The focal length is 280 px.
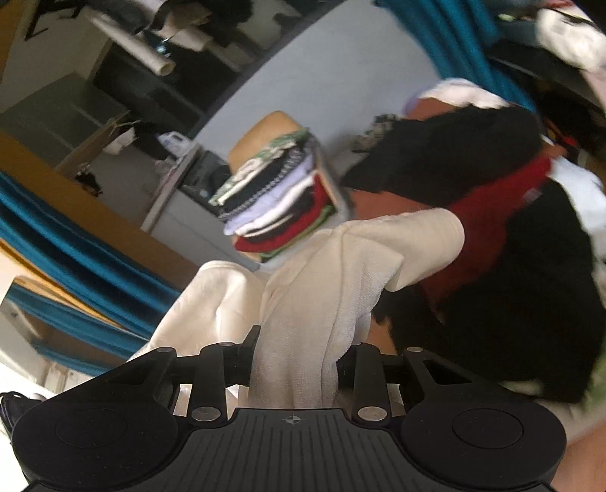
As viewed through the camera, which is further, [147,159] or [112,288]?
[147,159]

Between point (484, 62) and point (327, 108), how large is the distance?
1663 mm

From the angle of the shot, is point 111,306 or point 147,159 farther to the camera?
point 147,159

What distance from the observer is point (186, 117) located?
2.221 m

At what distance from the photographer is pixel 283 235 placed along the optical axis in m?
1.145

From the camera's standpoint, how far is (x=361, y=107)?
1.974 meters

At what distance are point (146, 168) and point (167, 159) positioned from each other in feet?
0.820

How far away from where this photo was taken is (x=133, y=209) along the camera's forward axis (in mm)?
2042

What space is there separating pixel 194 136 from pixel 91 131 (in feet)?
3.205

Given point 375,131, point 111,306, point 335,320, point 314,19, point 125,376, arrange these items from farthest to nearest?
point 375,131 > point 314,19 > point 111,306 > point 335,320 > point 125,376

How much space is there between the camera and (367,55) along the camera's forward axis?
64.39 inches

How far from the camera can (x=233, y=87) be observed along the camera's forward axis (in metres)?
1.966

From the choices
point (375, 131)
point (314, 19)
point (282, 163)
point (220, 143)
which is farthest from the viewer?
point (220, 143)

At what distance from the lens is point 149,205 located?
84.50 inches

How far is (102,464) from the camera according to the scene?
0.033 metres

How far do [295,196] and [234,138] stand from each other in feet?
5.093

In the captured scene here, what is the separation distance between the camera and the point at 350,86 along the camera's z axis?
1847mm

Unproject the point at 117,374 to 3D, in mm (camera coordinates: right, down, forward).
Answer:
(-51, 33, 67)

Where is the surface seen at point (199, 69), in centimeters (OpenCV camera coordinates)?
(-76.7, -158.6, 188.1)

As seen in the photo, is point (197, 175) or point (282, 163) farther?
point (197, 175)

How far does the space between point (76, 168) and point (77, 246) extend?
0.782 m

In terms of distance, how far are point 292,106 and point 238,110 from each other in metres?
0.447

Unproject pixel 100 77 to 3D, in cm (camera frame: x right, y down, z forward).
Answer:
(-180.1, -173.5, 179.0)
